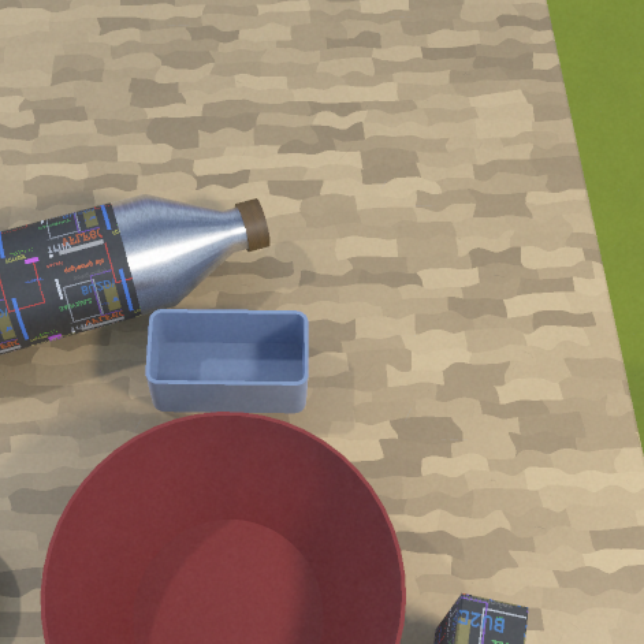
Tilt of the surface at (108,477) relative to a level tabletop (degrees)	74
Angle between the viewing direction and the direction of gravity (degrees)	26
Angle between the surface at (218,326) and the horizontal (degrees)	90
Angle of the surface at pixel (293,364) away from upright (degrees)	90
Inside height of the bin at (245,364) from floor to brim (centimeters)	4.1
